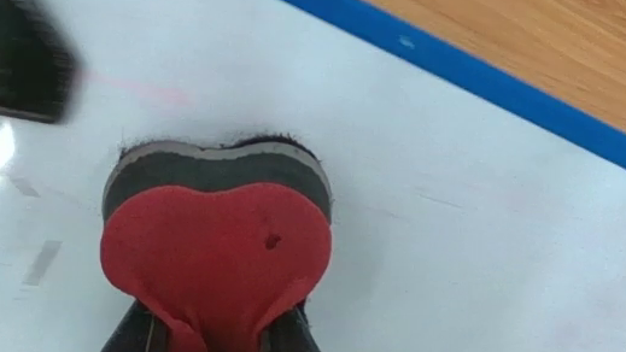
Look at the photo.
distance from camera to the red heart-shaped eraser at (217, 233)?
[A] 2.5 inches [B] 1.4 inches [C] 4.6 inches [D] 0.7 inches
[C]

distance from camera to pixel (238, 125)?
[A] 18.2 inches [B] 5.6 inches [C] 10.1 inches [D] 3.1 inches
[B]

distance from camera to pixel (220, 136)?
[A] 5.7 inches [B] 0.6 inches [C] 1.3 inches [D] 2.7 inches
[A]

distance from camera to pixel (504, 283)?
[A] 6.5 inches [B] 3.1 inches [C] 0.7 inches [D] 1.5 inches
[A]

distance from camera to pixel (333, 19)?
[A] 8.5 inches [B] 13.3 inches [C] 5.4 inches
[C]

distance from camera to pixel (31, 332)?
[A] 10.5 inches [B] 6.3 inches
[B]

